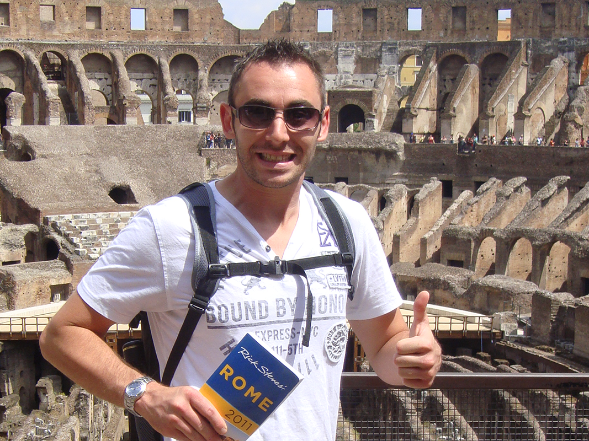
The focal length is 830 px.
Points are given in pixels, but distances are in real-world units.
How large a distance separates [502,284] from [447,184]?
952 centimetres

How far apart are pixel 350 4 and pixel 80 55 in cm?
1163

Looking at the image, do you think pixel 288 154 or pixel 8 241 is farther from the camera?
pixel 8 241

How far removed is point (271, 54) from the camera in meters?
3.18

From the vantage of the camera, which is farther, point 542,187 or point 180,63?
point 180,63

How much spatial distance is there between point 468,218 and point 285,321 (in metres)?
24.0

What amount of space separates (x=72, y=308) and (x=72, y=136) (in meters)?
28.2

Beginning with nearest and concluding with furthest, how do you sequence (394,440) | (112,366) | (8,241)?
(112,366) → (394,440) → (8,241)

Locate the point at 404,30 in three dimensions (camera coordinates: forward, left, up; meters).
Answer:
(35.64, -4.71, 8.18)

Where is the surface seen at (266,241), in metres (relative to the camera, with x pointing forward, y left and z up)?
(3.20, 0.11, -0.08)

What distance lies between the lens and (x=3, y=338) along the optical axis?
1928 cm

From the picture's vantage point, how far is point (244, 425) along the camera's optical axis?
283 centimetres

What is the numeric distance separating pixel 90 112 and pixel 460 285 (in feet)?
55.5

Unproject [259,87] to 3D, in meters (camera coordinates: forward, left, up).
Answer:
(3.19, 0.14, 0.51)

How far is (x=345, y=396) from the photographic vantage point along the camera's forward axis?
17.6ft

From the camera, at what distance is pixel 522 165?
92.8ft

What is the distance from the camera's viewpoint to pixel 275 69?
10.5 ft

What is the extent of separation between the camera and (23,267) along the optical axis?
22283 mm

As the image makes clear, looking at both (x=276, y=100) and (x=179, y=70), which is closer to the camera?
(x=276, y=100)

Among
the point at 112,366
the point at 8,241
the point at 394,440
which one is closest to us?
the point at 112,366

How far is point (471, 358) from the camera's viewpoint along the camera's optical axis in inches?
710

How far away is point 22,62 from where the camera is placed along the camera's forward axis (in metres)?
34.1

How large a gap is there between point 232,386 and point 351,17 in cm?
3450
